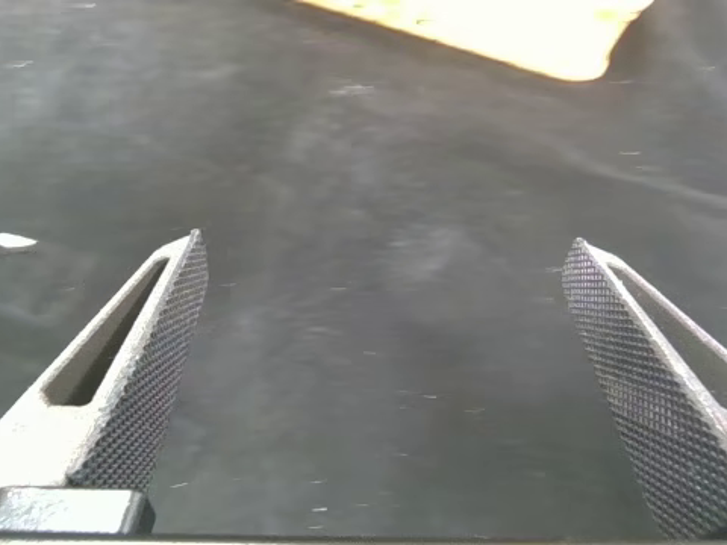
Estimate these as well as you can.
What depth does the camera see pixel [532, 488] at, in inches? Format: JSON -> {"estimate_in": 9.9}
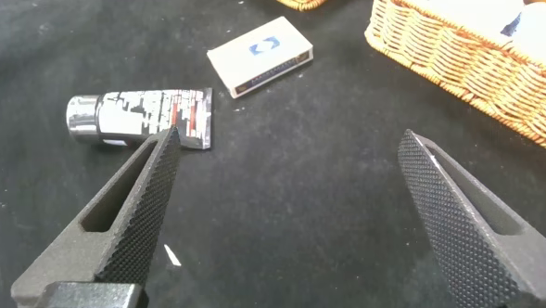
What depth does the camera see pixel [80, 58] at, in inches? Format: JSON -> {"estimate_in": 14.8}
